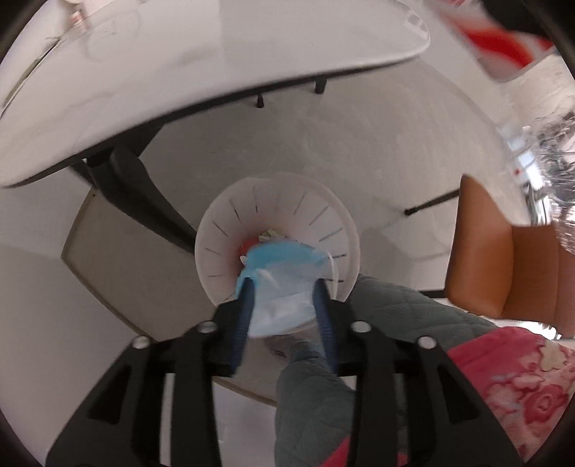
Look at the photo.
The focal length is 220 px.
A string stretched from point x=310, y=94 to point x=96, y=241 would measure 1.371 m.
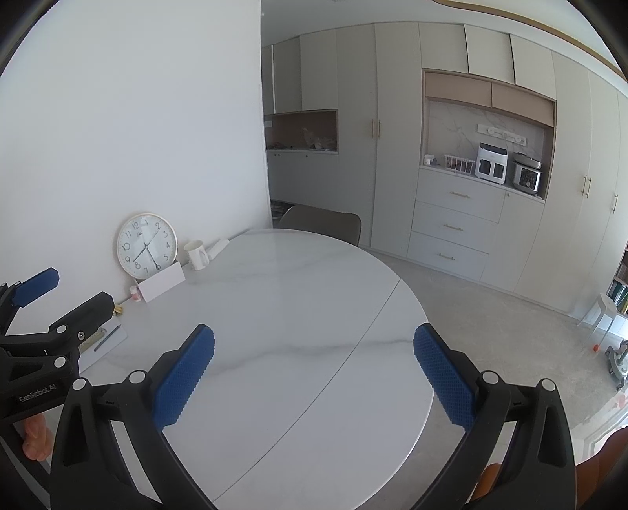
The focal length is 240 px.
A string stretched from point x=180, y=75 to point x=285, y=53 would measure 2.171 m.
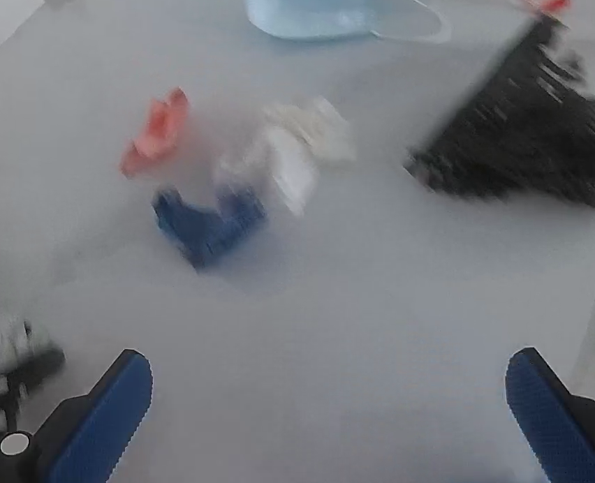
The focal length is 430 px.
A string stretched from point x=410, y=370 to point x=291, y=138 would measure 0.132 m.
